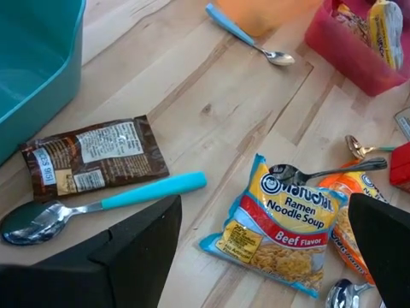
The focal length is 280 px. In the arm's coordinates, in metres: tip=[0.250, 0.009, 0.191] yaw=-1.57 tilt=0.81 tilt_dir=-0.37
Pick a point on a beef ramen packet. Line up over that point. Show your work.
Beef ramen packet: at (286, 223)
Spot straight below the gripper: (182, 246)
Offset right in the image: about 0.093 m
Offset up in the image: about 0.020 m
Image right, in the arm's axes = (cos(yaw), sin(yaw)) = (cos(-1.57), sin(-1.57)) = (0.001, -1.000)
Image up, in the arm's axes = (-sin(yaw), cos(yaw)) = (1.000, 0.001)
Move = offset right * image right + offset up * image up = 0.093 * (0.001, -1.000) + 0.020 * (1.000, 0.001) = (0.020, -0.093) m
Goal = tip + move = (0.250, 0.009) + (0.020, -0.093) = (0.270, -0.084) m
Distance to move = sqrt(0.020^2 + (-0.093)^2) = 0.095 m
Lined up already (within 0.02 m)? 0.095 >= 0.02, so no
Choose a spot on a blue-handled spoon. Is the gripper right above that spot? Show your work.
Blue-handled spoon: at (102, 205)
Spot straight below the gripper: (182, 246)
Offset right in the image: about -0.082 m
Offset up in the image: about 0.034 m
Image right, in the arm's axes = (cos(yaw), sin(yaw)) = (cos(-1.57), sin(-1.57)) = (0.001, -1.000)
Image up, in the arm's axes = (-sin(yaw), cos(yaw)) = (1.000, 0.001)
Move = offset right * image right + offset up * image up = -0.082 * (0.001, -1.000) + 0.034 * (1.000, 0.001) = (0.034, 0.082) m
Goal = tip + move = (0.250, 0.009) + (0.034, 0.082) = (0.284, 0.091) m
Distance to move = sqrt(0.034^2 + 0.082^2) = 0.089 m
Lined up (within 0.02 m)? 0.089 >= 0.02, so no
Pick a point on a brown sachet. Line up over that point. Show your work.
Brown sachet: at (94, 154)
Spot straight below the gripper: (182, 246)
Offset right in the image: about -0.097 m
Offset up in the image: about 0.084 m
Image right, in the arm's axes = (cos(yaw), sin(yaw)) = (cos(-1.57), sin(-1.57)) = (0.001, -1.000)
Image up, in the arm's axes = (-sin(yaw), cos(yaw)) = (1.000, 0.001)
Move = offset right * image right + offset up * image up = -0.097 * (0.001, -1.000) + 0.084 * (1.000, 0.001) = (0.084, 0.097) m
Goal = tip + move = (0.250, 0.009) + (0.084, 0.097) = (0.334, 0.106) m
Distance to move = sqrt(0.084^2 + 0.097^2) = 0.128 m
Lined up already (within 0.02 m)? 0.128 >= 0.02, so no
